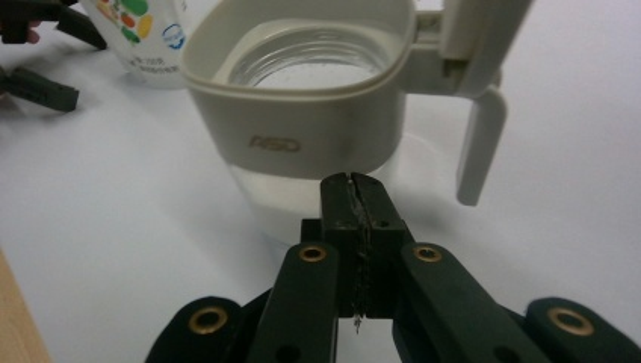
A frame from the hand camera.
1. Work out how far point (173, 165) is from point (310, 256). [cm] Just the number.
17.5
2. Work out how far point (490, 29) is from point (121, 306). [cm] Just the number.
19.5
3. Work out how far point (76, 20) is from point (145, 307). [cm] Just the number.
29.0
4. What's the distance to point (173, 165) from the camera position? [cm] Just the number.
21.9
